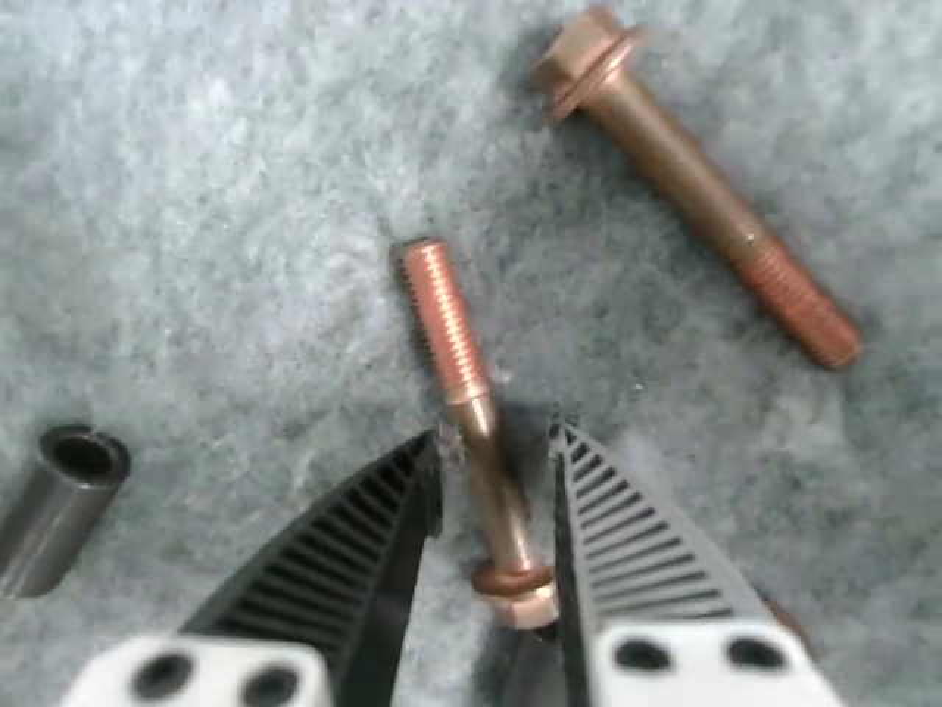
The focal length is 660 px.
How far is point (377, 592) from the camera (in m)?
0.092
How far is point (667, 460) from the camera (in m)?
0.133
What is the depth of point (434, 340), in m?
0.127
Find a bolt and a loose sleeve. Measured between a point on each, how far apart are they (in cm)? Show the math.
Bolt: pixel (458, 354), depth ≈ 12.6 cm
Loose sleeve: pixel (61, 503), depth ≈ 13.6 cm
Difference across the image ≈ 8.7 cm
Depth difference = 13.6 - 12.6 = 1.0 cm
Distance = sqrt(difference across the image^2 + depth difference^2) = sqrt(8.7^2 + 1.0^2) = 8.8 cm
